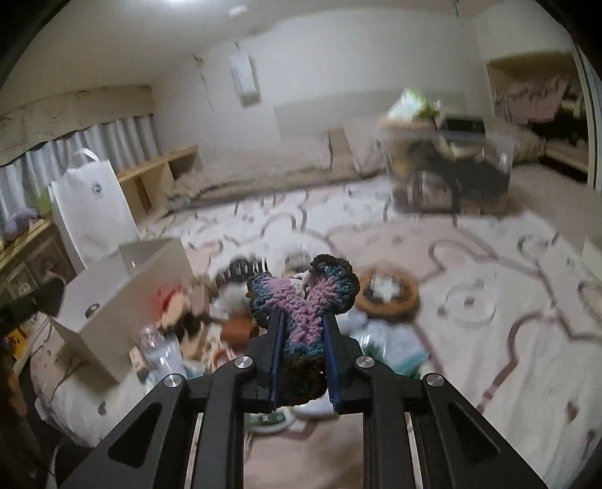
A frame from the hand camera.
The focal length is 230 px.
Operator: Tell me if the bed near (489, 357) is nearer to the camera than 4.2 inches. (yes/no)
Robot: no
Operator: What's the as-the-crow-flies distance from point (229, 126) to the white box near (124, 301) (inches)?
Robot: 50.8
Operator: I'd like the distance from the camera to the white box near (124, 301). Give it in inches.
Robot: 11.4
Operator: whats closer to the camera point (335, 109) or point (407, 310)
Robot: point (407, 310)
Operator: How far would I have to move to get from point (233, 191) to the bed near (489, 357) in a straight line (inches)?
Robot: 39.6
